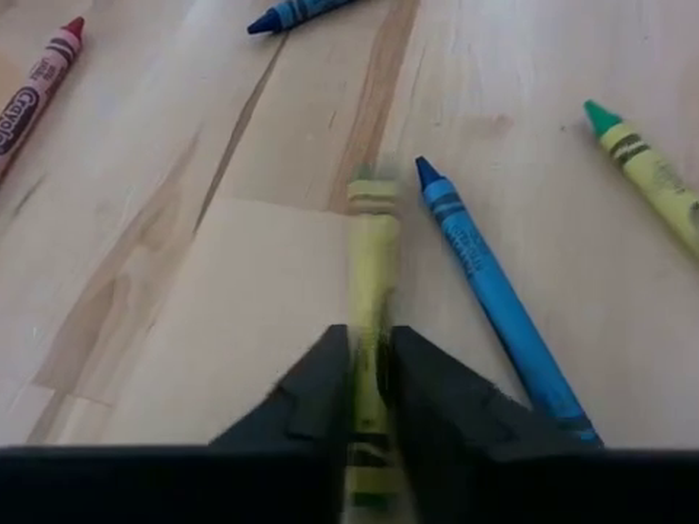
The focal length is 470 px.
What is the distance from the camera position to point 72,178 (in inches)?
5.18

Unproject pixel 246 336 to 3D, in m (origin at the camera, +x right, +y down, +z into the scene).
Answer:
(-0.024, 0.017, 0.107)

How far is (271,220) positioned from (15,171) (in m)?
0.080

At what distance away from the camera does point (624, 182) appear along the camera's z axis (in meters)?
0.127

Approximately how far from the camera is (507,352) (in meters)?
0.103

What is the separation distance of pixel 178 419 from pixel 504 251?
0.278 feet

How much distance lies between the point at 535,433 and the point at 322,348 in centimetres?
4.2

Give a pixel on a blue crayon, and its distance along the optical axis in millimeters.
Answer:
[498,304], 104 millimeters

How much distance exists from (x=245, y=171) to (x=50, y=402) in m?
0.074

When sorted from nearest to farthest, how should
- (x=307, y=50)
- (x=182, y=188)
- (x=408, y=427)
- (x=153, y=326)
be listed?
(x=408, y=427) → (x=153, y=326) → (x=182, y=188) → (x=307, y=50)

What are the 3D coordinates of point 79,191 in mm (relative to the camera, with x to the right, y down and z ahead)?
(-76, -20, 129)

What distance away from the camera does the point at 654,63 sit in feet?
0.489

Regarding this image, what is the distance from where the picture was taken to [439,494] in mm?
74

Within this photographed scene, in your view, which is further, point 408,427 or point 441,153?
point 441,153

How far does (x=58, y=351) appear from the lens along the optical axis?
0.106 m

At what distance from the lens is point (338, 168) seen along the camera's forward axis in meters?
0.131

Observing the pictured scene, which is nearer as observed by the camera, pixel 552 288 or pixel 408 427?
pixel 408 427

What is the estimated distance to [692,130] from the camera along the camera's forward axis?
0.135 m
